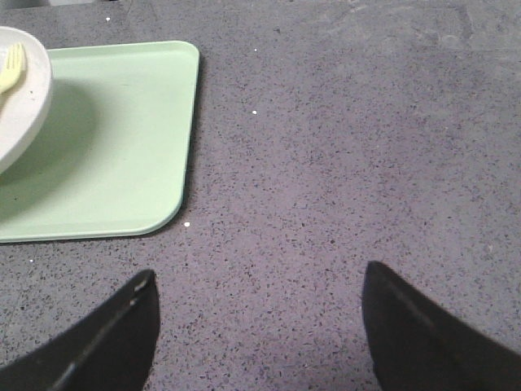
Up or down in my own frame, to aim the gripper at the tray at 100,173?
down
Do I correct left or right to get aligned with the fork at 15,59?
left
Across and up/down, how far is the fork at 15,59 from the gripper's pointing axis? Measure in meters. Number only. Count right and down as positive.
(-0.235, -0.049)
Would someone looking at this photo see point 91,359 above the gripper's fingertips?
nope
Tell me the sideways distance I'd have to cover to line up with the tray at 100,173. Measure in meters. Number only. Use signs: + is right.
-0.149
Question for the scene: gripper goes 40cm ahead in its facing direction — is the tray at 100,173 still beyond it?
nope
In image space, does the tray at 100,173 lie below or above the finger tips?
above
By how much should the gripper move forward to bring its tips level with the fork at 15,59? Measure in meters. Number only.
0.301
